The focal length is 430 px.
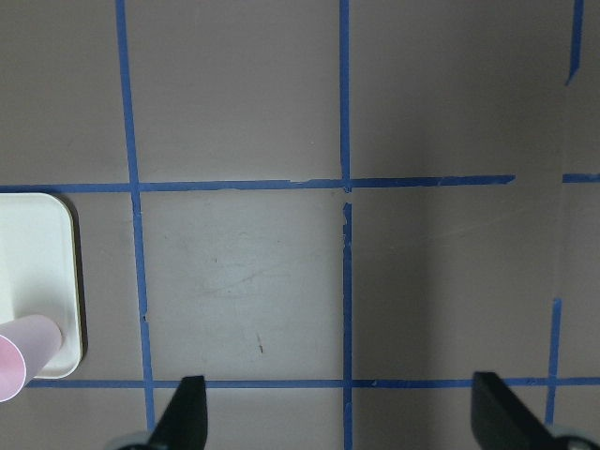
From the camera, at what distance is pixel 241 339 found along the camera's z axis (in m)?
0.52

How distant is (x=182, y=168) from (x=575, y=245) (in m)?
0.45

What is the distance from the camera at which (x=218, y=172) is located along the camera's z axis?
488 mm

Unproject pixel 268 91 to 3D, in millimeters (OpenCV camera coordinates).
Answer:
(-37, -147, 472)

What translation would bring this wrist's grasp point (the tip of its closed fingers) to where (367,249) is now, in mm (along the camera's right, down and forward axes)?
(62, -31, 335)

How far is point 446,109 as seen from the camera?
1.541 feet

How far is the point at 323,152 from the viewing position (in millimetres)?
481

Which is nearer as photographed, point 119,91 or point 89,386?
point 119,91

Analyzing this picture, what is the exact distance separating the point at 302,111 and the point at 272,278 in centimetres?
19.2

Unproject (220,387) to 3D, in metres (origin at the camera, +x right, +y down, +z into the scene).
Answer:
(-0.099, 0.195, 0.527)

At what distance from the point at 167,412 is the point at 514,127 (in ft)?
1.53

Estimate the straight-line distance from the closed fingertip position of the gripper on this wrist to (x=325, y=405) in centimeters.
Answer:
39.9

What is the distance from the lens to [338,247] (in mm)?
496

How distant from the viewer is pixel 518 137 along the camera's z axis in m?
0.47

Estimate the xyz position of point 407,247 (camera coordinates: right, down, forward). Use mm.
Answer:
(119, 24, 494)

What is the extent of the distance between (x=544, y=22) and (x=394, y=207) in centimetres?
24.7

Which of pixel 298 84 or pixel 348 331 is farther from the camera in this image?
pixel 348 331

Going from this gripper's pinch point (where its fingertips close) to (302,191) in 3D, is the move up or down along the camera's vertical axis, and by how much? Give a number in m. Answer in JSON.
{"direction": "up", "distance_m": 0.097}

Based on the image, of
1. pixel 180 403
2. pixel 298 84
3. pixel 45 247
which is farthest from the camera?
pixel 45 247

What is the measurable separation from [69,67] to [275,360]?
404mm

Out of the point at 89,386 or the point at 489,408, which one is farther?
the point at 89,386

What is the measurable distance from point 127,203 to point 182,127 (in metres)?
0.11

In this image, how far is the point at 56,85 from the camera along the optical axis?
0.48m

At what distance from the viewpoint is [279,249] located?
49.9cm

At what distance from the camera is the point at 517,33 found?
456mm

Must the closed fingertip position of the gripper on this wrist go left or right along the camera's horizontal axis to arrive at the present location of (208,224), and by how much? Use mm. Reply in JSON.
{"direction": "left", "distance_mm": 120}

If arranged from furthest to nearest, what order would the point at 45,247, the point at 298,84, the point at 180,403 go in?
the point at 45,247 → the point at 298,84 → the point at 180,403
